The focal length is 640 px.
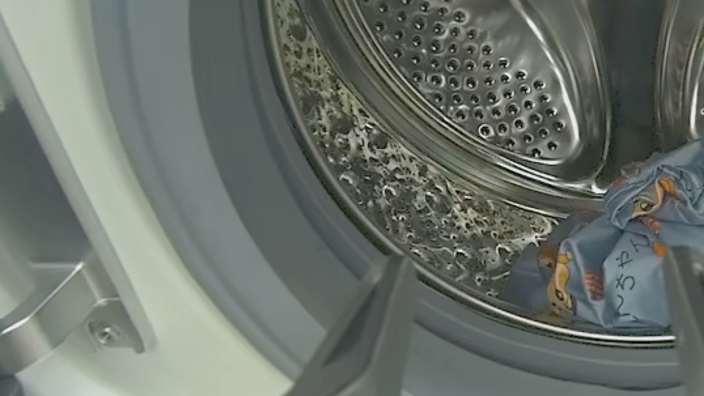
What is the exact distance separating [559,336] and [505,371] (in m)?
0.047

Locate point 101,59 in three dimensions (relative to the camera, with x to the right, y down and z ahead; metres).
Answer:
(-0.063, -0.036, 0.188)

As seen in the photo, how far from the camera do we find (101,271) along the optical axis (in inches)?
9.08

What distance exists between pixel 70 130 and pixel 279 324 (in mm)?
86

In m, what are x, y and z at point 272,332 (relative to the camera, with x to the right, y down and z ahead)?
(-0.025, 0.046, 0.233)

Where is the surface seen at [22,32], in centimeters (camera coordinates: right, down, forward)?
(-8.3, -4.3, 19.0)

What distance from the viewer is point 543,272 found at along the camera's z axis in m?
0.333

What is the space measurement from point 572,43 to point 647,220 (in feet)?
0.748

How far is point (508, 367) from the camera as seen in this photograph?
0.271m

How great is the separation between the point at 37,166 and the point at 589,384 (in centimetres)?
21.9

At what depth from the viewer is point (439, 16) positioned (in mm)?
515

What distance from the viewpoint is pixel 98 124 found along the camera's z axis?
0.665 feet

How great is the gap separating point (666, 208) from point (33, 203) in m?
0.267

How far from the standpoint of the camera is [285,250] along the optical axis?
22.8cm

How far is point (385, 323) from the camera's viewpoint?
89 millimetres

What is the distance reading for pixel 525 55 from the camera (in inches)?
20.01

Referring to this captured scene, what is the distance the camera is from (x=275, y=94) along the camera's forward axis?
24.8 cm

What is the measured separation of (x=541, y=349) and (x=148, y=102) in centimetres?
19.2
